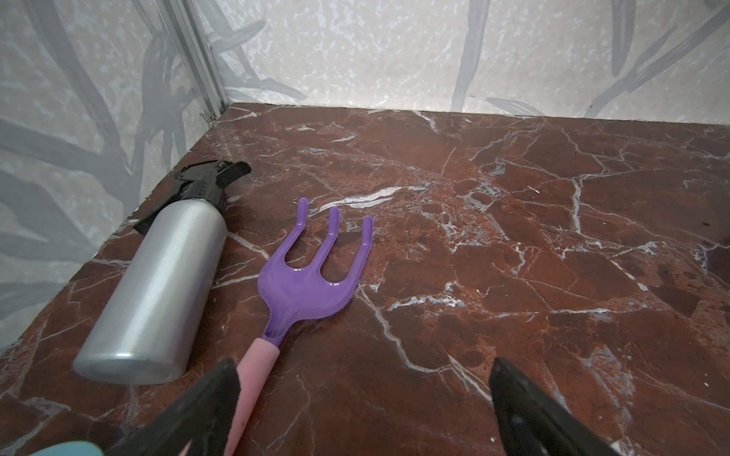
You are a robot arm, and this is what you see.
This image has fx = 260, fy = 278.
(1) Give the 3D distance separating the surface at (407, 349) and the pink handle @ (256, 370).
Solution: 9.2cm
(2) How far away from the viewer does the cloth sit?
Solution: I'd need a view that shows the cloth, and this one doesn't.
